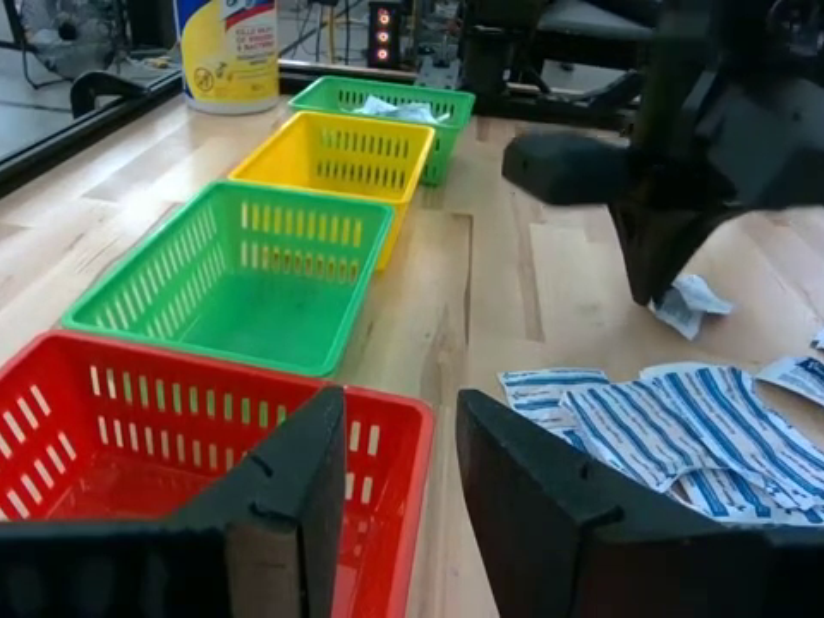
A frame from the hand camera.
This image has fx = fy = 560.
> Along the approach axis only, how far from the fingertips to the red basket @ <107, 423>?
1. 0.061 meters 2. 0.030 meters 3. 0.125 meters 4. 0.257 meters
3. 0.125 meters
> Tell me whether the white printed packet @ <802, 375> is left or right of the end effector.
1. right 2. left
1. right
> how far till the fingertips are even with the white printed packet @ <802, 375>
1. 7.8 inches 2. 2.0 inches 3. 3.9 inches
1. 7.8 inches
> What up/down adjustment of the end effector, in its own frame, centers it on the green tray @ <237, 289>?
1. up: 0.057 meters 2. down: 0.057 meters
2. down: 0.057 meters
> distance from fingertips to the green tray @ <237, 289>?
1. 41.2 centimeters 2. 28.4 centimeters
2. 28.4 centimeters
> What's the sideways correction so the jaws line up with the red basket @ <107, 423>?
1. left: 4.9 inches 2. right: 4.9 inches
1. left: 4.9 inches
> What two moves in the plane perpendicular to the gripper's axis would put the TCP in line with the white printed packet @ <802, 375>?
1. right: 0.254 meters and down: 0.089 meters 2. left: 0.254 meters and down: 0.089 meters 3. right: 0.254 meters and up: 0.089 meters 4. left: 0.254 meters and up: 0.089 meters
1. right: 0.254 meters and down: 0.089 meters
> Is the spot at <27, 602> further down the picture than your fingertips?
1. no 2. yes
2. yes
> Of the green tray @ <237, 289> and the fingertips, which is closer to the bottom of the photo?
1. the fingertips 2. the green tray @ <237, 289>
1. the fingertips
